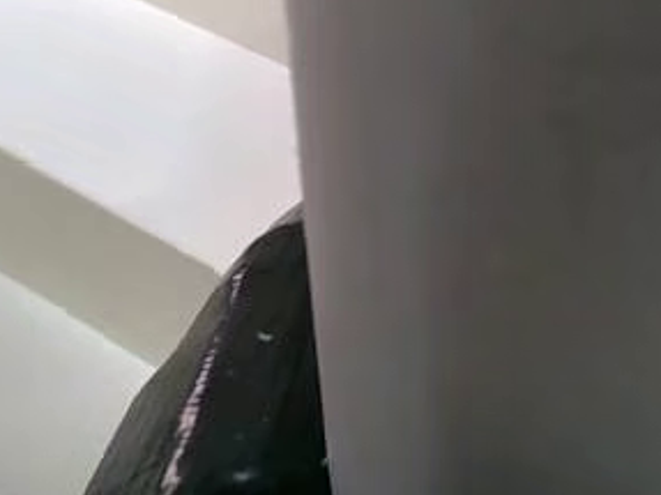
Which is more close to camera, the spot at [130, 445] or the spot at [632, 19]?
The spot at [632, 19]
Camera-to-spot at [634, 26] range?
0.045 m
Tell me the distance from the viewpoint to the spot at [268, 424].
0.061 m
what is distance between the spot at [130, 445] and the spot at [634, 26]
0.042 m
